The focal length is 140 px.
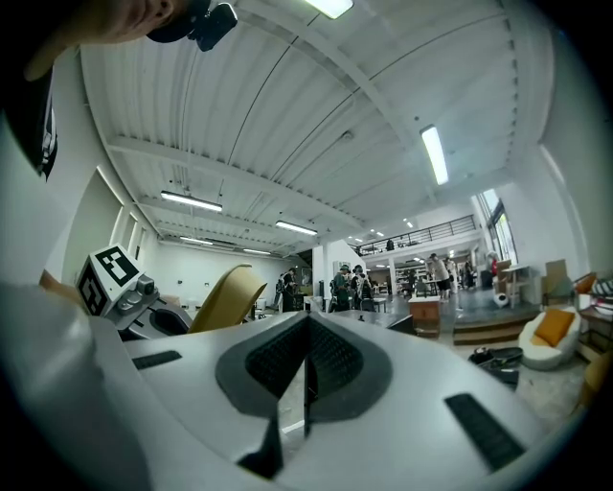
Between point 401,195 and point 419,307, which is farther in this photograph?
point 401,195

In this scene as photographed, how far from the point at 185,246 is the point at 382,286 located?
294.02 inches

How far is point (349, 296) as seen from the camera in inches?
120.34

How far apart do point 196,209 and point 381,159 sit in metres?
3.975

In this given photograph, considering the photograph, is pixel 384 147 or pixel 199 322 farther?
pixel 384 147

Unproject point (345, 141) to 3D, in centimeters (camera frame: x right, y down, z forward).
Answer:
(45.8, -127.7, 157.4)

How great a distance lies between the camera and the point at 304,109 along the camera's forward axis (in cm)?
119.3

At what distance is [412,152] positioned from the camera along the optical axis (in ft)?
5.144

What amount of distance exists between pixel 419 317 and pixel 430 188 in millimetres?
2448

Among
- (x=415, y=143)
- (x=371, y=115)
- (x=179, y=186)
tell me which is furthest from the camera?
(x=179, y=186)

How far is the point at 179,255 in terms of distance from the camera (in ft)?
14.185

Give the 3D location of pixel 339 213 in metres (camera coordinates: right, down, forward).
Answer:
(0.716, -0.694, 3.290)

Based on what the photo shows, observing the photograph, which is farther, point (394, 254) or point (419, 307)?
point (394, 254)

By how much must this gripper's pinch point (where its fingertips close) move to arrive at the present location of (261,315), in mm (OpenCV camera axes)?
(-575, 823, 1508)

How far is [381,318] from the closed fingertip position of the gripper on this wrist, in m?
0.605

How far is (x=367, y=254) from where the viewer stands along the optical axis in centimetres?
508.6

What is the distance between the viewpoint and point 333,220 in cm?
379.8

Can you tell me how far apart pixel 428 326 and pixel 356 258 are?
3.338m

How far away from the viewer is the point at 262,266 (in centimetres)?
549.1

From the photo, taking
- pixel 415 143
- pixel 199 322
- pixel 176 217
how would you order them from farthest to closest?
pixel 176 217 > pixel 415 143 > pixel 199 322

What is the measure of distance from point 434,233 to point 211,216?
677.1 cm

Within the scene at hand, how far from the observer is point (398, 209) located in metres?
3.136

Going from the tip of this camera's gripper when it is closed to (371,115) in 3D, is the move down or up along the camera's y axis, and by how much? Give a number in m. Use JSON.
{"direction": "up", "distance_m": 1.444}

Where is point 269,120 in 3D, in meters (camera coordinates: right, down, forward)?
(-0.432, -1.357, 1.290)

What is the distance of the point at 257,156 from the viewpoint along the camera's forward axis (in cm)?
179.6

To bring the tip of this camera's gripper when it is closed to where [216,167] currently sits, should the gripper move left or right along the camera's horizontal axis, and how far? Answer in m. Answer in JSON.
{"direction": "left", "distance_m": 1.322}

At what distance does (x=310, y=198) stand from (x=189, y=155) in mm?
2123
